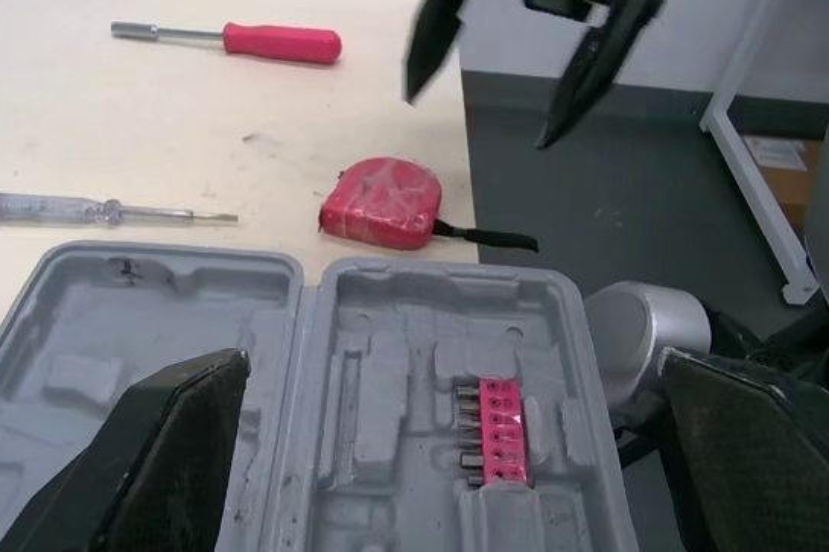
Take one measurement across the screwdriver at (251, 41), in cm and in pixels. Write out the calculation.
Physical size: about 17.2 cm
Endpoints: (111, 31), (341, 48)
Apparent size = sqrt((341 - 111)^2 + (48 - 31)^2) = 231 px
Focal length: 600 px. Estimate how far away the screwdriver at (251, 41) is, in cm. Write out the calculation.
Distance = focal length * physical size / apparent size = 600 * 17.2 / 231 = 44.7 cm
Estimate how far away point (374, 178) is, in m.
0.322
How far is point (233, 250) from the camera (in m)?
0.272
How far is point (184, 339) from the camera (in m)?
0.256
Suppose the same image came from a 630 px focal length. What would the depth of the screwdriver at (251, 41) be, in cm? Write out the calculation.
Distance = focal length * physical size / apparent size = 630 * 17.2 / 231 = 46.9 cm
